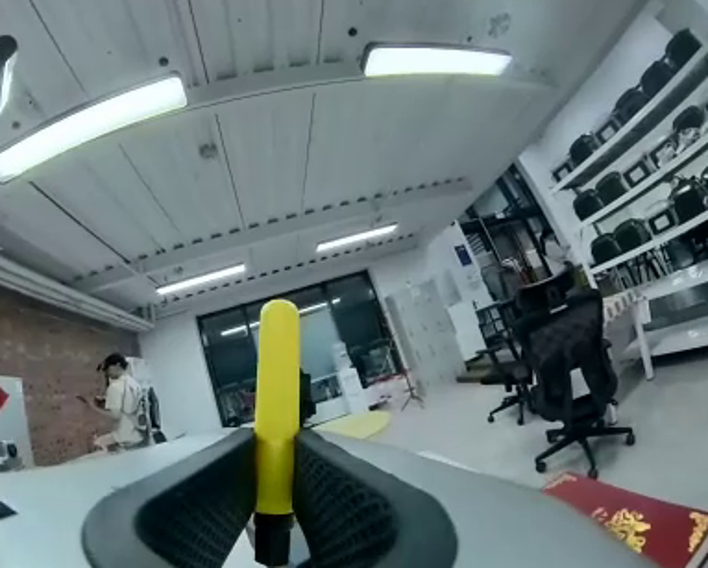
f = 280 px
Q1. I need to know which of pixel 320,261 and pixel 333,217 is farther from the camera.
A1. Pixel 320,261.

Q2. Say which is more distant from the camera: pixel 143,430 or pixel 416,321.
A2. Pixel 416,321.

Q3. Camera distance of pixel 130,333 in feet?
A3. Approximately 13.0 ft.

